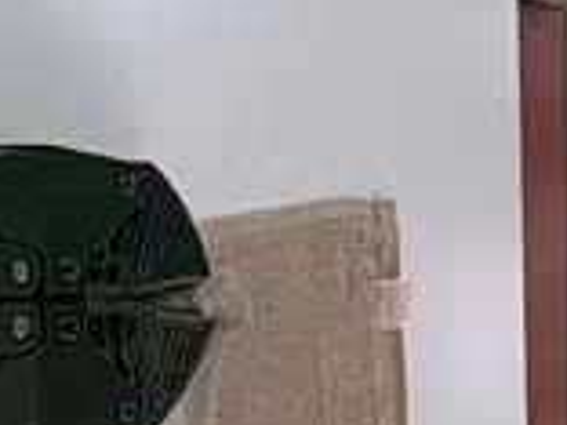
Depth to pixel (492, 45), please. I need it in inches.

21.1

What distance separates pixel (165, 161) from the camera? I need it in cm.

33.8

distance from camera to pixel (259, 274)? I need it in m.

0.356

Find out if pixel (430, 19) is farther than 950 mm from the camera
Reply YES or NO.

NO

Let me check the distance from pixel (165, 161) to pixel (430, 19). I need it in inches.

8.5

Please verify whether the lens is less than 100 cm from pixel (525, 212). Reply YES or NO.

NO

